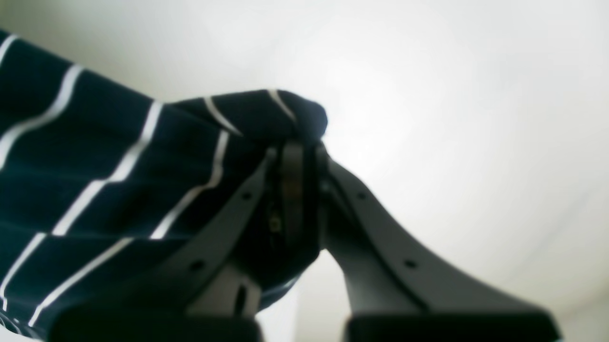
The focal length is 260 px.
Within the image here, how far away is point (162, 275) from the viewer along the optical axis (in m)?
0.054

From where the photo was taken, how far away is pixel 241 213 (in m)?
0.077

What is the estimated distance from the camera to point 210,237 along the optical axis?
0.222 ft

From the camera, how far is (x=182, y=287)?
5.1cm

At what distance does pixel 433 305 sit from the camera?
0.048 metres

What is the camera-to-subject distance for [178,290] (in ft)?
0.166

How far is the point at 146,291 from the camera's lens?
50mm

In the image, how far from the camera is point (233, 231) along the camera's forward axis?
70mm

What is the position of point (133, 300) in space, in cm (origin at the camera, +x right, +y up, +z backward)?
(-3.2, -2.4, -4.8)

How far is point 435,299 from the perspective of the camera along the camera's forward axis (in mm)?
49

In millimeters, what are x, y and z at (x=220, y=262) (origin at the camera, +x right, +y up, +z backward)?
(-19, -21, -59)
